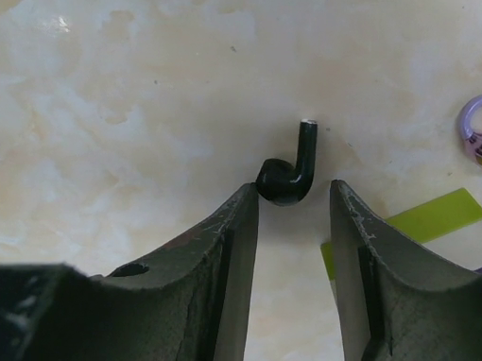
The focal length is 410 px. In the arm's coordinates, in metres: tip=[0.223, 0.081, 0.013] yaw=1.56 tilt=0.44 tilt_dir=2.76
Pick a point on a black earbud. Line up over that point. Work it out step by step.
Black earbud: pixel (284, 180)
Where the gripper would land: (292, 193)
Gap right in the picture ≈ -0.003 m
Gap up in the picture ≈ 0.006 m
Picture right, in the arm's axes = (cos(yaw), sin(yaw)) = (cos(1.56), sin(1.56)) = (0.011, 1.000)
Picture up, in the arm's axes = (-sin(yaw), cos(yaw)) = (-1.000, 0.011)
Move = gap right * picture right + gap up * picture up = -0.003 * (0.011, 1.000) + 0.006 * (-1.000, 0.011) = (-0.006, -0.003) m
New position = tip + move = (0.223, 0.081) + (-0.006, -0.003) = (0.217, 0.078) m
Length of the move = sqrt((-0.006)^2 + (-0.003)^2) = 0.007 m
Lined up to begin with (within 0.02 m)? 0.007 < 0.02, so yes
